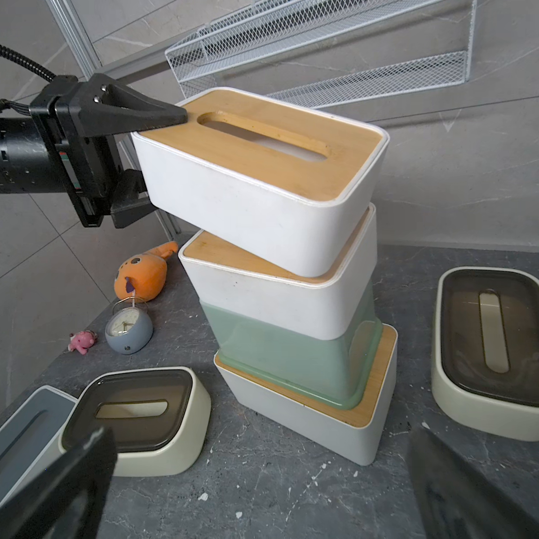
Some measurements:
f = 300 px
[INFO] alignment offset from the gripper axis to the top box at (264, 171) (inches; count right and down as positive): -0.1, -2.1
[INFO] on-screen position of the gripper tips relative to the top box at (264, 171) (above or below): below
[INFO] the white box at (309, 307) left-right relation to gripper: right
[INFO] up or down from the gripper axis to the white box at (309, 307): down
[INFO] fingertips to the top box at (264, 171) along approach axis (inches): 5.6
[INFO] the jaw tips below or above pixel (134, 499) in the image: above
